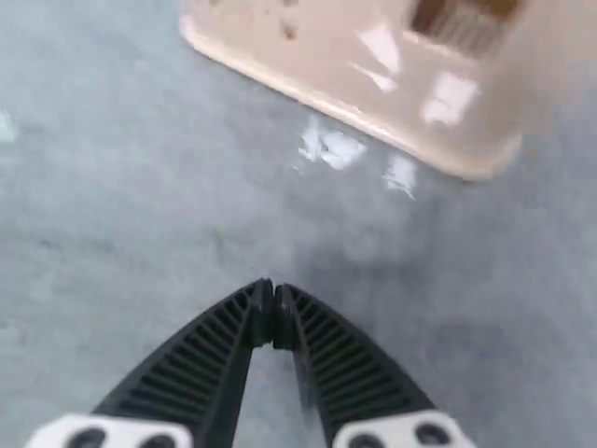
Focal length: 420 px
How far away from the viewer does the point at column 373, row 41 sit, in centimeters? 11.8 centimeters
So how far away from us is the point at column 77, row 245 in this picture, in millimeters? 161 millimeters
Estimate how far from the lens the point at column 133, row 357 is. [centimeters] 15.0 centimeters
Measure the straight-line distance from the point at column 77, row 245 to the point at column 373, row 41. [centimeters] 12.9 centimeters
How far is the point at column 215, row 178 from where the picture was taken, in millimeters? 165 millimeters
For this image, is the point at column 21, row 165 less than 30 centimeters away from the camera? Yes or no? yes
